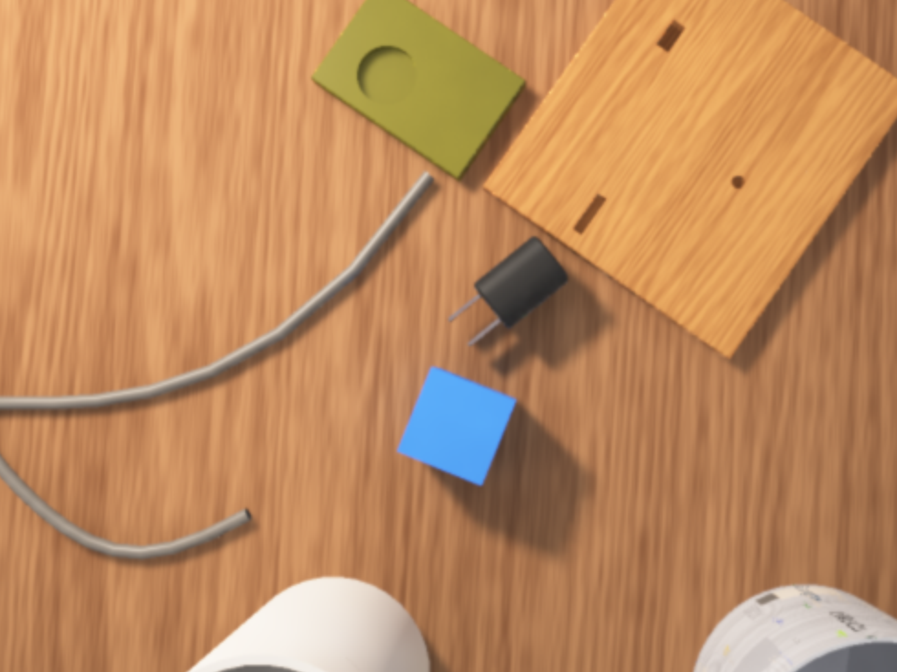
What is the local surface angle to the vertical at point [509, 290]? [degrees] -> 89
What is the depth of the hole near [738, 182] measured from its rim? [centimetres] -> 0.4
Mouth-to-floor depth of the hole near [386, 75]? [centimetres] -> 0.3
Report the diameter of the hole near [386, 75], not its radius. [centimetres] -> 2.5
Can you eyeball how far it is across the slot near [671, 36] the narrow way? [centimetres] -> 0.6
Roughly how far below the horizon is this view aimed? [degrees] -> 85
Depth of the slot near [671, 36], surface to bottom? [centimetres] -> 0.6
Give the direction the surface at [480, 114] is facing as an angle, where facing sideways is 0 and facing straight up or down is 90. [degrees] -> 90
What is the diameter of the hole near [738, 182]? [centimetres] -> 0.6
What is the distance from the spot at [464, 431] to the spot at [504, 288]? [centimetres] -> 5.8
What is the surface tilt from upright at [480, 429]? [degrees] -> 90
